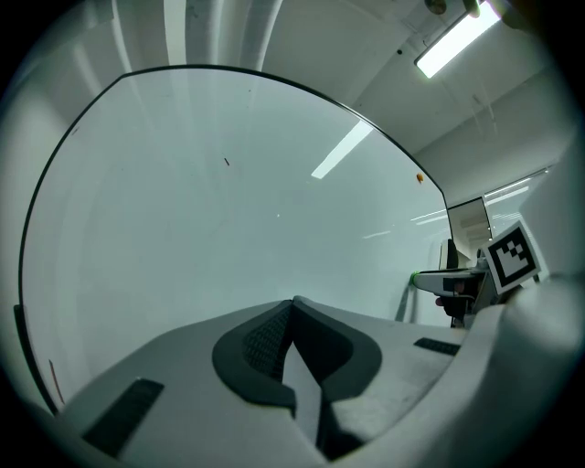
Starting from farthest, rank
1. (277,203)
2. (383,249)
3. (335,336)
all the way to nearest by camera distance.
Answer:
(383,249), (277,203), (335,336)

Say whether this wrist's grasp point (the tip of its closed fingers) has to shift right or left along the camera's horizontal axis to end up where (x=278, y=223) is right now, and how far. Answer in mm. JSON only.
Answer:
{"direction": "left", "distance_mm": 22}

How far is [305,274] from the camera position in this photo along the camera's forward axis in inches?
5.20

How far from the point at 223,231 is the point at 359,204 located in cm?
17.3

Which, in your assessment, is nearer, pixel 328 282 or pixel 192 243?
pixel 192 243

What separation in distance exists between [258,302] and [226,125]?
0.201 metres

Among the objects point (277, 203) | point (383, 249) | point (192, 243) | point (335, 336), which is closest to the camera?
point (335, 336)

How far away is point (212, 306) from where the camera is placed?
98mm

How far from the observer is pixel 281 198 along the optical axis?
0.139 metres

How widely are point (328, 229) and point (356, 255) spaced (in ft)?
0.165

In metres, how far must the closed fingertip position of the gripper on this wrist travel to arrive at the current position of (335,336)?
0.052

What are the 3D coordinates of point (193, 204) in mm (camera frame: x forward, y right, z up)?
(108, -90, 28)

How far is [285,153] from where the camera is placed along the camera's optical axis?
0.503 feet

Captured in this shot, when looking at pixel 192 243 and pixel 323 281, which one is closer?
pixel 192 243

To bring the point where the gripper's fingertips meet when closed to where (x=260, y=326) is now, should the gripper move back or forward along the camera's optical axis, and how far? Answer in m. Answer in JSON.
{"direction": "back", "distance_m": 0.046}

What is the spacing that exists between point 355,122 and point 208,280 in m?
0.377

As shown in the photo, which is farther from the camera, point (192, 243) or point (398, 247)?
point (398, 247)

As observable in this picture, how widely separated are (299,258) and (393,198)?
220 millimetres

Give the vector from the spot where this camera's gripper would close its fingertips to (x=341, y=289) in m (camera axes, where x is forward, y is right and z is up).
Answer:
(0.033, 0.046, -0.007)

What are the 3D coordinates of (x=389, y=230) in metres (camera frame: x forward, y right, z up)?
(0.195, 0.156, 0.007)

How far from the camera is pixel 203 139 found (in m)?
0.121

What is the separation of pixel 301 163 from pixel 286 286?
0.465ft

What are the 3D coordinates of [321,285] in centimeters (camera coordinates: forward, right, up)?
(13.6, 3.0, -5.2)

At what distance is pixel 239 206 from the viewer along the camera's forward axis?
123 mm

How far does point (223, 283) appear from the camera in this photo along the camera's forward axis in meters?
0.105

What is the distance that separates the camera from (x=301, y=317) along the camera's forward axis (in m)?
0.087

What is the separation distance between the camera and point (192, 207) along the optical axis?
107 mm
